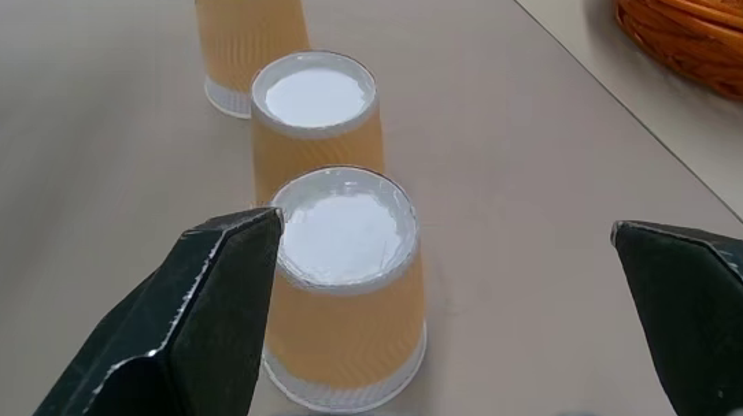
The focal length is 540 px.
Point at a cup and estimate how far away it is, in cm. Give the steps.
Pixel: (248, 6)
Endpoints: (200, 31), (303, 18)
Size in the image = sqrt((303 - 200)^2 + (31 - 18)^2) = 104 px
True size: about 6.0 cm
Distance = focal length * true size / size in the image = 540 * 6.0 / 104 = 31.2 cm
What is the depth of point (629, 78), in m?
0.390
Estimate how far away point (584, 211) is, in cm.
30.4
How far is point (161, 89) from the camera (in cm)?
34.8
